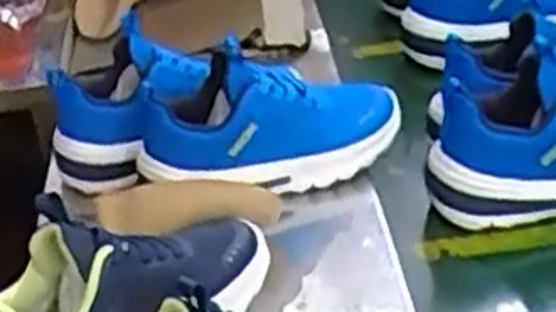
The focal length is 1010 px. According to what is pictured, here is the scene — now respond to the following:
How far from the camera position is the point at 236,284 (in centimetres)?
67.1

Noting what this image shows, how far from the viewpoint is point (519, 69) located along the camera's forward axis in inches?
31.88

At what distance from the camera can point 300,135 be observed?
0.781m

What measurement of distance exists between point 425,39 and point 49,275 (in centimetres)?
53.2

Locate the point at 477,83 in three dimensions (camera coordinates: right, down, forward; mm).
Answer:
(165, -60, 839)

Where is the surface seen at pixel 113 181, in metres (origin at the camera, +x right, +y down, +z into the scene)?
(-0.130, 0.020, 0.801)

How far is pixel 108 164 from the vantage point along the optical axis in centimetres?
79.1

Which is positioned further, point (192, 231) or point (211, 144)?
point (211, 144)

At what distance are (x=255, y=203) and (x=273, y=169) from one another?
0.055m

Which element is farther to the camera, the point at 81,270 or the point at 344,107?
the point at 344,107

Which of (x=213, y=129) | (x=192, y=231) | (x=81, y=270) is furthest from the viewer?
(x=213, y=129)

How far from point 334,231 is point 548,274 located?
0.554 ft

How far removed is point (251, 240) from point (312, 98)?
0.167 m

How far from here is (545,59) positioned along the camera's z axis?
0.795 m

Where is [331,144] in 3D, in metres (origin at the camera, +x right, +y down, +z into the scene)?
(0.041, -0.009, 0.798)

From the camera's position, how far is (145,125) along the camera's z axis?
0.776 metres

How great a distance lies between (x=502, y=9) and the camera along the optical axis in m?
1.005

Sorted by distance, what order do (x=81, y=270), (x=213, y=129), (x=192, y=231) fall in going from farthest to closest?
(x=213, y=129) → (x=192, y=231) → (x=81, y=270)

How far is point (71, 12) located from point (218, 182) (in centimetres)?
46.5

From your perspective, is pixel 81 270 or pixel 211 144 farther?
pixel 211 144

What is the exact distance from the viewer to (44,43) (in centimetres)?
110.7

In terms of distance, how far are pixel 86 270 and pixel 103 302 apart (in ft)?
0.105

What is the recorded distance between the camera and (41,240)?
1.985ft
